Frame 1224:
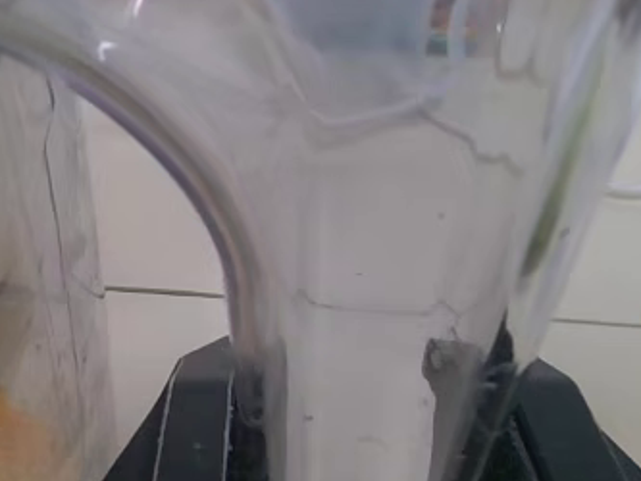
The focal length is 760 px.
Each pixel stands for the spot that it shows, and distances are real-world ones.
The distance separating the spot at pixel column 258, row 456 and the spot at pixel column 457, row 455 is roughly 0.019 m.
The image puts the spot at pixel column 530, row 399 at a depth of 0.073 m.
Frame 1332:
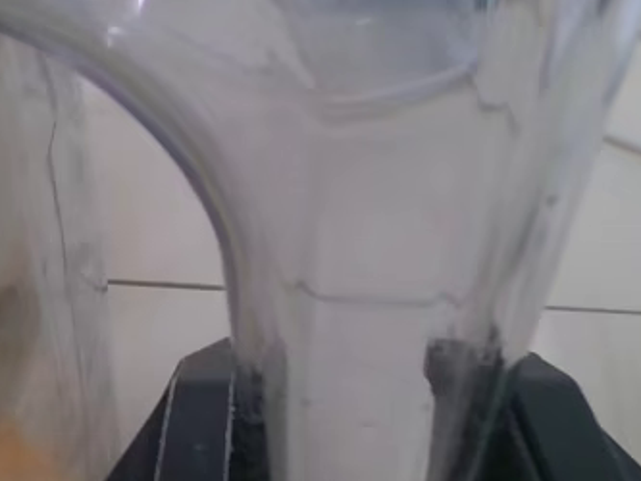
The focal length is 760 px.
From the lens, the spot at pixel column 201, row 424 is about 0.068 m away.
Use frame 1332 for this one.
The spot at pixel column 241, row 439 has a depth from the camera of 0.070 m.
